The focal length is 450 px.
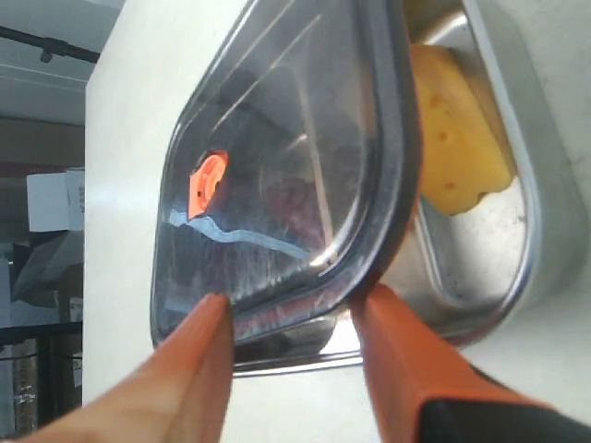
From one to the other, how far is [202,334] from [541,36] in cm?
16.4

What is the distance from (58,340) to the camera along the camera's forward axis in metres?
1.472

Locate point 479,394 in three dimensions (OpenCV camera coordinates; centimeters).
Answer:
(2.8, 2.9, 6.9)

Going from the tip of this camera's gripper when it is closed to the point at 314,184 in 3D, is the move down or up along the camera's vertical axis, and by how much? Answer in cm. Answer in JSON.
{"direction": "up", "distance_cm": 3.9}

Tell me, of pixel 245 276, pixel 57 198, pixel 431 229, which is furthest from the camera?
pixel 57 198

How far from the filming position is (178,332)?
0.308 feet

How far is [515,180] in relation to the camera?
0.579 feet

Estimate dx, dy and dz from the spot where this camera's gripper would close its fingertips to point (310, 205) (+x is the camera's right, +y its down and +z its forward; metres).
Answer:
(0.004, -0.033, 0.024)

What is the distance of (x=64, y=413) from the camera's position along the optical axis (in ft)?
4.814

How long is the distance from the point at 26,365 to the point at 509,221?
1.649 meters

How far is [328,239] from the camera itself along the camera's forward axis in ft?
0.437

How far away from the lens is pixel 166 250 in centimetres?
25.8

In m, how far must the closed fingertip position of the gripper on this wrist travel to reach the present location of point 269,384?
0.202

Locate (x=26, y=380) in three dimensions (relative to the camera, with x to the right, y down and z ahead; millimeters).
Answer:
(-837, 559, 1434)

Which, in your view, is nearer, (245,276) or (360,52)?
(360,52)

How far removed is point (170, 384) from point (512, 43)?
17.3cm

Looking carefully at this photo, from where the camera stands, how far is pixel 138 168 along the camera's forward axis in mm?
561

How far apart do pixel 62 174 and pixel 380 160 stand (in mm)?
1532

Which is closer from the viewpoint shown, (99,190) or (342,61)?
(342,61)

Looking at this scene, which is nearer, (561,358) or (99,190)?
(561,358)

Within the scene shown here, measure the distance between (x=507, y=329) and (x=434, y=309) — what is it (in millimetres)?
29

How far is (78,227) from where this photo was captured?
1.401 metres

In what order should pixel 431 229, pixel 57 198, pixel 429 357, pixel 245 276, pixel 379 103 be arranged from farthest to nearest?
1. pixel 57 198
2. pixel 431 229
3. pixel 245 276
4. pixel 379 103
5. pixel 429 357

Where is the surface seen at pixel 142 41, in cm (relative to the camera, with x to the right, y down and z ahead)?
(-19.4, -20.6, 58.7)

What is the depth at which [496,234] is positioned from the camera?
18.1 centimetres

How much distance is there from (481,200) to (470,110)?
0.123ft

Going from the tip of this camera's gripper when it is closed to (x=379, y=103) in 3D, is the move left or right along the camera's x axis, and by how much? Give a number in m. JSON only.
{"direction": "right", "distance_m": 0.021}
